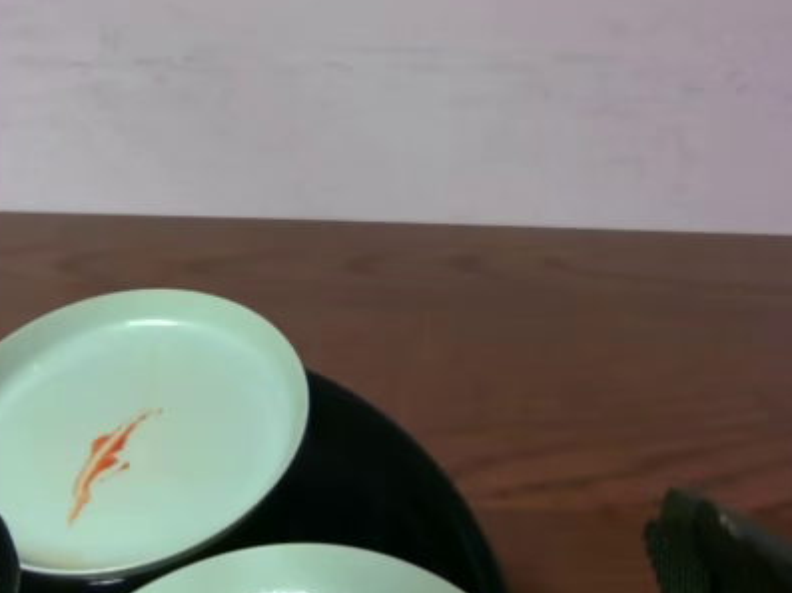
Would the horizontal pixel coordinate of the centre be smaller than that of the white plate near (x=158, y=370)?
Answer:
no
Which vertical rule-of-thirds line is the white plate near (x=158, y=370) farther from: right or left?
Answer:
right
